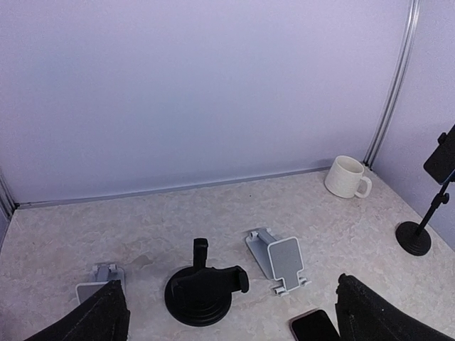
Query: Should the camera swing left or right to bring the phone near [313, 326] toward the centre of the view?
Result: right
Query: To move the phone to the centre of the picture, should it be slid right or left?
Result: left
